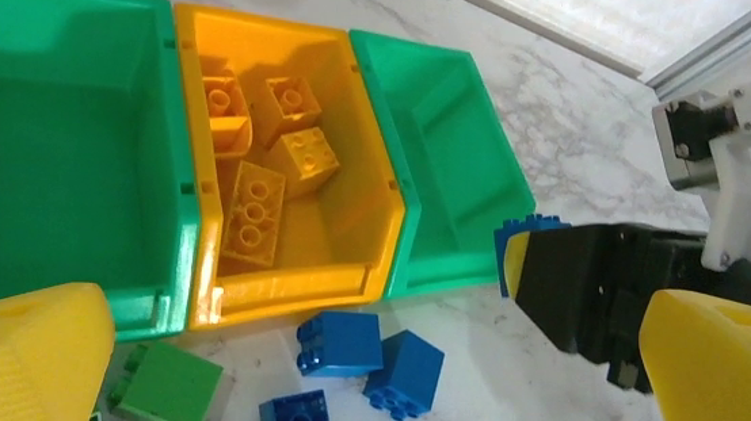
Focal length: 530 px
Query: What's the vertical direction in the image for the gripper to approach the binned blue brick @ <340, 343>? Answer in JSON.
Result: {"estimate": "down"}
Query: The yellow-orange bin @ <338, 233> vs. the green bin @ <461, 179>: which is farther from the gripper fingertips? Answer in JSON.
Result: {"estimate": "green bin"}
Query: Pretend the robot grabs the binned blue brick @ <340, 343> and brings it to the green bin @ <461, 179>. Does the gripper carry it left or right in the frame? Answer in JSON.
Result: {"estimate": "right"}
